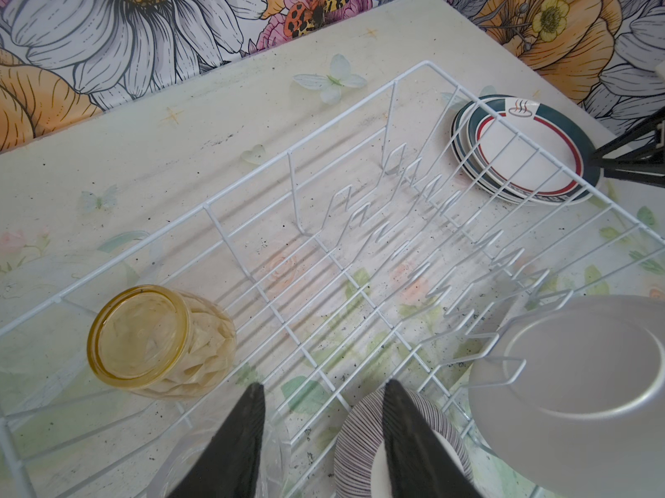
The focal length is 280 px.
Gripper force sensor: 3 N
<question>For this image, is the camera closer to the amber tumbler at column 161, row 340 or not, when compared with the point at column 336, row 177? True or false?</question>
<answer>True</answer>
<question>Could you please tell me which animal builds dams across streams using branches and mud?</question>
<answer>Beavers build dams across streams using branches and mud.</answer>
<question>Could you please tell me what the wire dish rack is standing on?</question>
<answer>The wire dish rack is on a pale surface decorated with flowers and butterflies.</answer>
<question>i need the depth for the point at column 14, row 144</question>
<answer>Around 368 mm</answer>
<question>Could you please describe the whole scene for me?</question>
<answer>A white wire dish rack stands on a pale surface with a floral and butterfly pattern, and some glassware and dishes are placed in it. A stack of plates sits near the upper right, and a large whitish rounded item is at the lower right. Dark gripper fingers reach in from the bottom edge, and colourful flower-patterned material runs along the top.</answer>
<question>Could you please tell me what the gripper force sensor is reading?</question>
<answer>The gripper force sensor is reading 3 N.</answer>
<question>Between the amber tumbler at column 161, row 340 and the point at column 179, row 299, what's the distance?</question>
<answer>Around 27 mm</answer>
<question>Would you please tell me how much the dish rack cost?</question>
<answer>The photo can't show its price.</answer>
